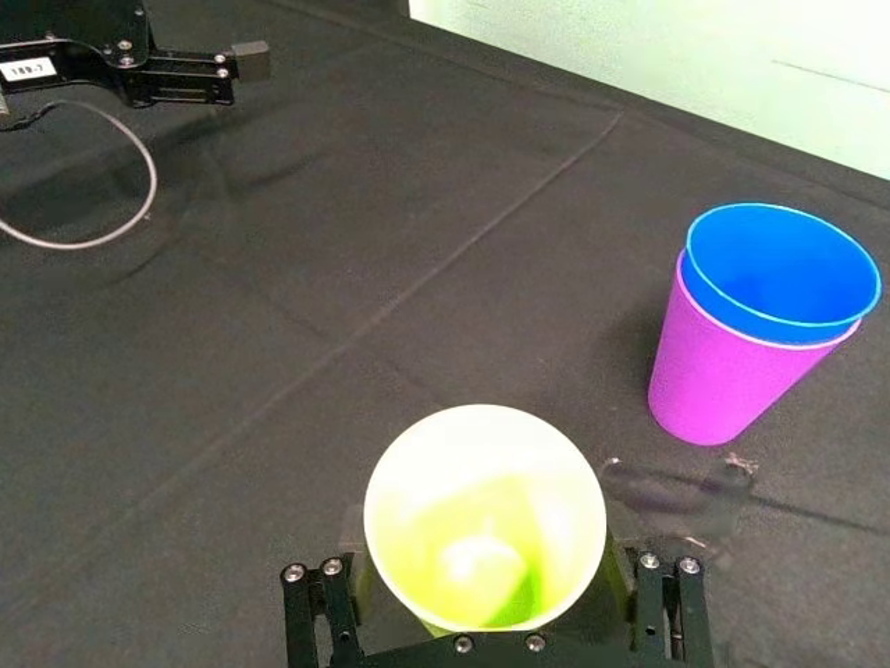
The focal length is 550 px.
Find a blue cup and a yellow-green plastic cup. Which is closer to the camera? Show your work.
Blue cup: at (771, 270), depth ≈ 22.3 cm
Yellow-green plastic cup: at (487, 508), depth ≈ 18.1 cm
Comparison: 18.1 < 22.3
Answer: yellow-green plastic cup
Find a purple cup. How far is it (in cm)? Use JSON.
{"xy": [718, 376], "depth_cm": 20.4}
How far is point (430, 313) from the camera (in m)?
0.303
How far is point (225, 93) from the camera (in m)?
0.285
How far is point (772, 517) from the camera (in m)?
0.226
